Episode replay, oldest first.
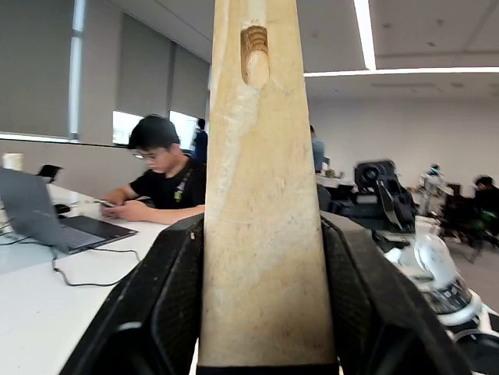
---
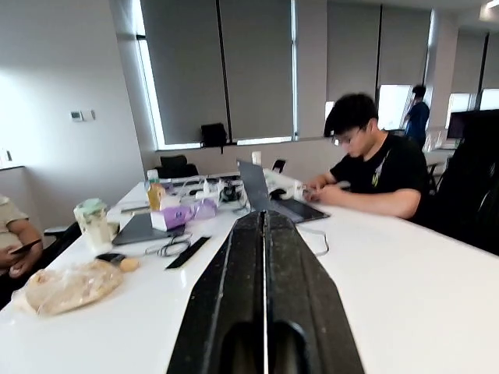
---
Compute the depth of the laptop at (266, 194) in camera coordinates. roughly 0.781 m
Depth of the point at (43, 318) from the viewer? roughly 0.470 m
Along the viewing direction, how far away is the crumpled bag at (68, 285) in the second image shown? roughly 0.511 m
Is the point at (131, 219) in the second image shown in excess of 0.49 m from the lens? yes
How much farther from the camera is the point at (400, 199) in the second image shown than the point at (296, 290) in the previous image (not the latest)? 0.773 m
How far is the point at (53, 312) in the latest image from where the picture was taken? roughly 0.472 m
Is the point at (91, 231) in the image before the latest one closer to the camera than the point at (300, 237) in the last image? no
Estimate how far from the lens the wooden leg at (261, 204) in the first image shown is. roughly 0.074 m
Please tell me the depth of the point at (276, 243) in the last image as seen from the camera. roughly 0.071 m
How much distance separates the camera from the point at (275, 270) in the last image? roughly 0.062 m
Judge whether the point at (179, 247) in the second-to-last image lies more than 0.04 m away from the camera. yes
